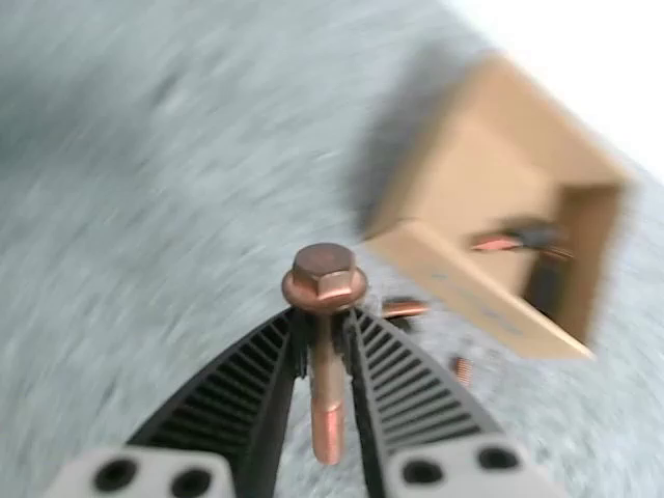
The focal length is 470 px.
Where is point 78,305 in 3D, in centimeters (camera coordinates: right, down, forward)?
(-12.4, 2.8, 22.9)

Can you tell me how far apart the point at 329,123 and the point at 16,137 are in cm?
18.0

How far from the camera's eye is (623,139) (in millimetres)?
428

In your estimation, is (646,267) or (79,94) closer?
(79,94)

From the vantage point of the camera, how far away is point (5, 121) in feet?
0.771

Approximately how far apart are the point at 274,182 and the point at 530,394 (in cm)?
22.8

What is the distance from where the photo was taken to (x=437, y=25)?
38.6 cm

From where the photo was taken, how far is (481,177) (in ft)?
1.186

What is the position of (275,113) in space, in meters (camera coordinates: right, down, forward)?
(-0.037, -0.087, 0.302)

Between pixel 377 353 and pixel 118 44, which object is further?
pixel 118 44

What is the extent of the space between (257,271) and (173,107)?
0.108m

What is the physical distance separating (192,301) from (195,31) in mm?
168

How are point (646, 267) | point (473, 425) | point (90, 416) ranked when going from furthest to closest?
point (646, 267)
point (90, 416)
point (473, 425)

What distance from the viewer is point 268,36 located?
31.3cm

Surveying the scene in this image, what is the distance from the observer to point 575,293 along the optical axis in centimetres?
32.2

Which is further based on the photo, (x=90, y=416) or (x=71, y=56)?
(x=71, y=56)

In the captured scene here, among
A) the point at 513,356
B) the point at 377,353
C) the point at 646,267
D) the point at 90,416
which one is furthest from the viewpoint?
the point at 646,267

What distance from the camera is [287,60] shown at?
31.6 centimetres

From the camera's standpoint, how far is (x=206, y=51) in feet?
0.957

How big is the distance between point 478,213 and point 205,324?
0.215 metres

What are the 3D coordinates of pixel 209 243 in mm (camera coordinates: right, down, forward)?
(-70, -3, 263)

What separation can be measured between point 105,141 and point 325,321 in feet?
0.640

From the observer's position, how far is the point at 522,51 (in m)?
0.390
